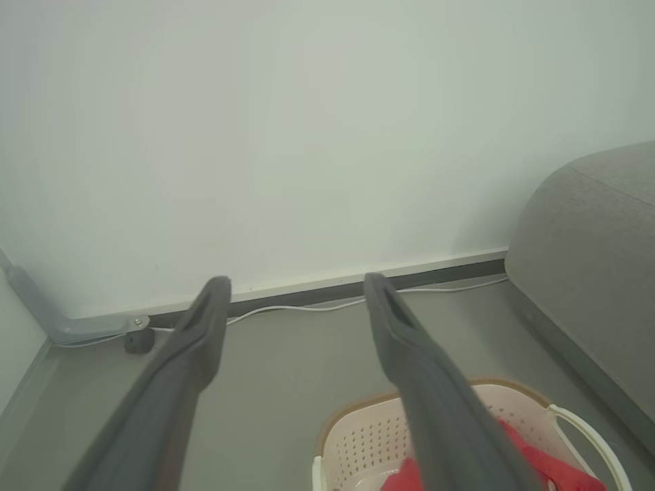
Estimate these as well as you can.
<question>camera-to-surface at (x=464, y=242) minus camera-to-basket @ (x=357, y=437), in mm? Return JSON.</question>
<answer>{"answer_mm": 346}</answer>
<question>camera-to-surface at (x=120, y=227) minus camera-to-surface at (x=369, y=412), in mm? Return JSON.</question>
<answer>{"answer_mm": 170}</answer>
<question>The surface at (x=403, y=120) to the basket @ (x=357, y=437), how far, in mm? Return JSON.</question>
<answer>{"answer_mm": 481}</answer>
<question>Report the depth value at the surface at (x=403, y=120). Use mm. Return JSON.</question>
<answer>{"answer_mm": 568}</answer>
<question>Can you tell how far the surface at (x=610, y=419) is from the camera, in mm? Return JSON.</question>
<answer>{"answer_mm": 515}</answer>
